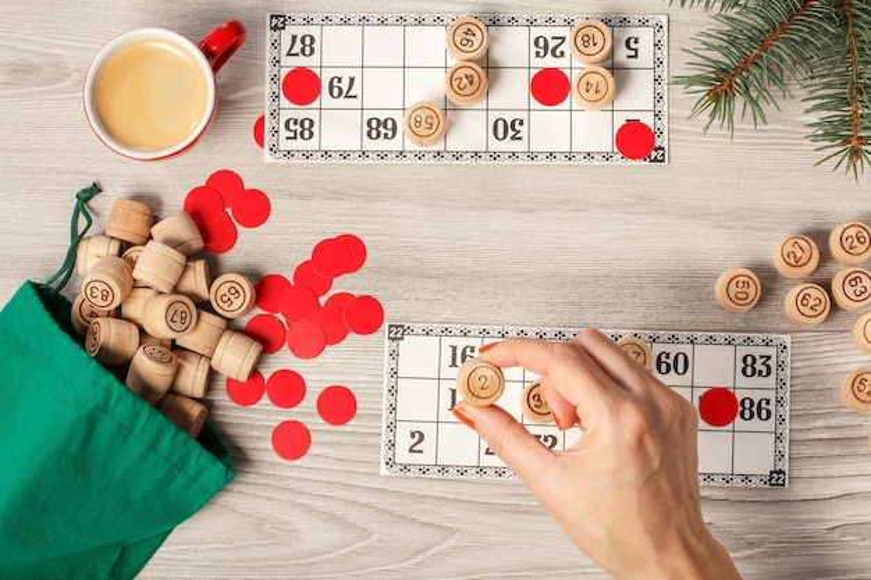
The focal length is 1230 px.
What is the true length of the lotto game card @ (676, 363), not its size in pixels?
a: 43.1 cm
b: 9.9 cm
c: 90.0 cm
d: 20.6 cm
d: 20.6 cm
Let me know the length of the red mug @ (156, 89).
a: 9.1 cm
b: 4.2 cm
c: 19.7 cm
a: 9.1 cm
